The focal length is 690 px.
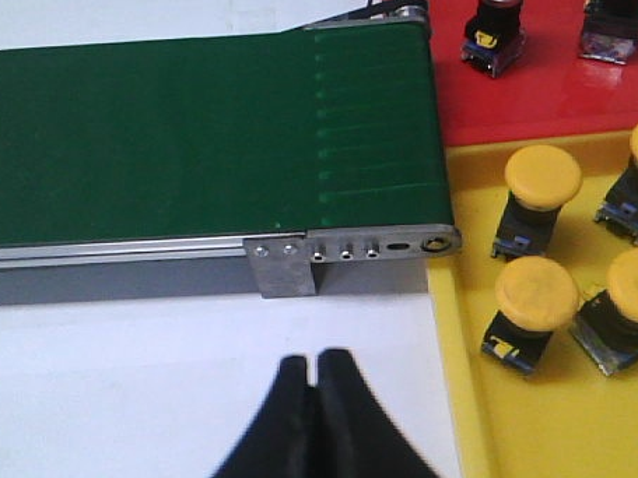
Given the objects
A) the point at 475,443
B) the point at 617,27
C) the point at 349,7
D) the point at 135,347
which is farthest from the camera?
the point at 349,7

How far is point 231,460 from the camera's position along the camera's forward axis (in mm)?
82

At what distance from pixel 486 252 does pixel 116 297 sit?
229 millimetres

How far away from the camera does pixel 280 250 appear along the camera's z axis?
1.209 ft

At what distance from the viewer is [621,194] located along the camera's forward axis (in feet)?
1.30

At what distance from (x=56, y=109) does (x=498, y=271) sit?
28.3 cm

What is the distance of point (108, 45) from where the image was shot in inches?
17.20

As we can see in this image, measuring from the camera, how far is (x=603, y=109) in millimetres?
468

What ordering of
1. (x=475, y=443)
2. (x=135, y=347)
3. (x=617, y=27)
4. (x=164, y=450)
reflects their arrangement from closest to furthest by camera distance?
(x=475, y=443)
(x=164, y=450)
(x=135, y=347)
(x=617, y=27)

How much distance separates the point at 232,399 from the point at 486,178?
0.681 ft

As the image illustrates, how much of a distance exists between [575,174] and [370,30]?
6.22 inches

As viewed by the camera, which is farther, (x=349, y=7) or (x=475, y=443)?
(x=349, y=7)

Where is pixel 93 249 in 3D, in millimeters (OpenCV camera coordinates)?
(-121, 6, 367)

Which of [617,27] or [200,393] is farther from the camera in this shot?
[617,27]

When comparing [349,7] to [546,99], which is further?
[349,7]

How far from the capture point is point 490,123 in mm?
470

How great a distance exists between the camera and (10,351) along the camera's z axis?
417mm

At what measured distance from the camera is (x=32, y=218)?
0.38 meters

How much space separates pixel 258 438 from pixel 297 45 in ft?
1.22

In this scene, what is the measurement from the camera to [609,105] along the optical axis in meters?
0.47

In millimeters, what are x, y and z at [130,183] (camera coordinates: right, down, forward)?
(-105, -31, 382)

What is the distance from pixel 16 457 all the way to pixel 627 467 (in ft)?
1.06

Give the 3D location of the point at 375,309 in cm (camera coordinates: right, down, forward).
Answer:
(3.4, 4.2, 41.1)
